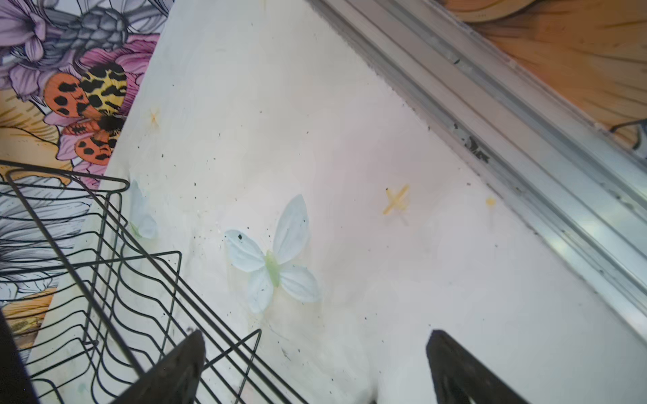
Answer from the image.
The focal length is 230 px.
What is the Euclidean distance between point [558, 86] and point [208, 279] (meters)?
About 0.331 meters
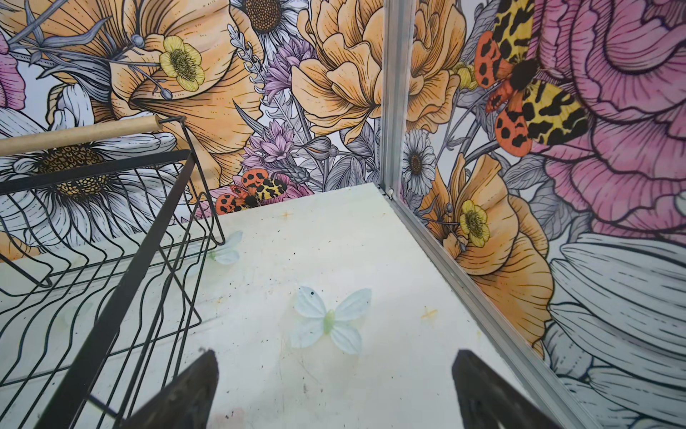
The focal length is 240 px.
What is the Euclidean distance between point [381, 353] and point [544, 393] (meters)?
About 0.187 meters
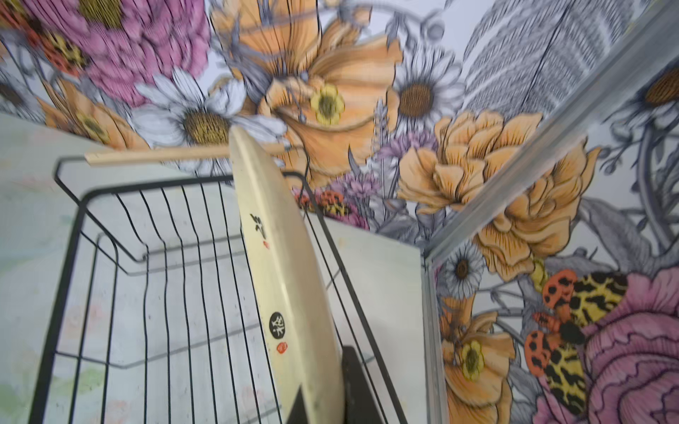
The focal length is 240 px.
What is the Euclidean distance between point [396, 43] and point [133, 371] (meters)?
About 0.573 meters
